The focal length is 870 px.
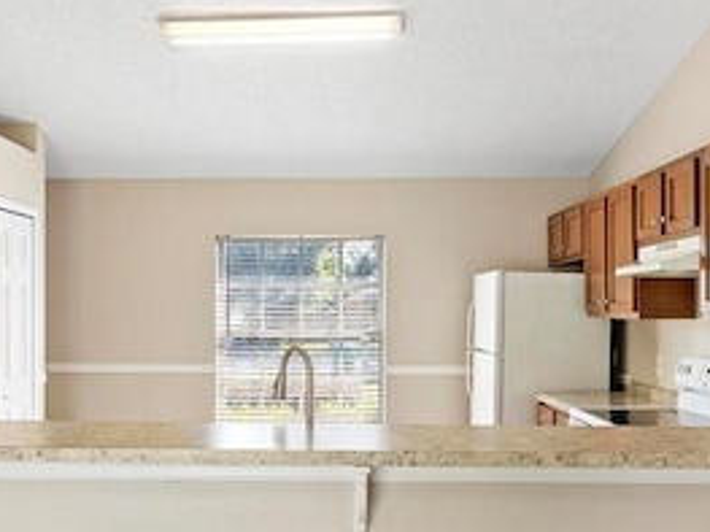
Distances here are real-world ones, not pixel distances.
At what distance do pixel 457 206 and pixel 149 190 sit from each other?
219cm

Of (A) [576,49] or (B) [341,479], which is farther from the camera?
(A) [576,49]

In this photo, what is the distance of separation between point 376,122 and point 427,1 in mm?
1414

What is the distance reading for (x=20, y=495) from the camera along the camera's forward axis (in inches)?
92.1

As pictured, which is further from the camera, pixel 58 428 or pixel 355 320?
pixel 355 320

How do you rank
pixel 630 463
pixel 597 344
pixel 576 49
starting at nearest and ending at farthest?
pixel 630 463
pixel 576 49
pixel 597 344

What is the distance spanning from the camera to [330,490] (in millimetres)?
2359

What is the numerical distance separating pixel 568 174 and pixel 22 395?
3.88 m

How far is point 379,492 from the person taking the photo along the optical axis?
235 cm

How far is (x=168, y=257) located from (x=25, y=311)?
1.23 metres

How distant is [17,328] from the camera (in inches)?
201

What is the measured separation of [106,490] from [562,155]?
4.25m

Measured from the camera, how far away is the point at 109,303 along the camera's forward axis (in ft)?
20.4

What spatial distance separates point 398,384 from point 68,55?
3.13m

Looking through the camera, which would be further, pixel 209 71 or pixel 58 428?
pixel 209 71

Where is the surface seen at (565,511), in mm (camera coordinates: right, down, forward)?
(574, 675, 2356)

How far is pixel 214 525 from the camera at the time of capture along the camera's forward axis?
234 cm

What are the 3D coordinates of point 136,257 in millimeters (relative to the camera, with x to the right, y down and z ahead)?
(-1567, -46, 6218)

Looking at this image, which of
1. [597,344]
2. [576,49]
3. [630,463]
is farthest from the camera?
[597,344]

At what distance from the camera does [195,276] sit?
20.4ft

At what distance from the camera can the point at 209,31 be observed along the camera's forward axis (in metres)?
4.02

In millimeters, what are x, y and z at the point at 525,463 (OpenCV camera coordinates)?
(412, 483, 2103)

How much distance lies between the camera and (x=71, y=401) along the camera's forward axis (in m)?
6.19
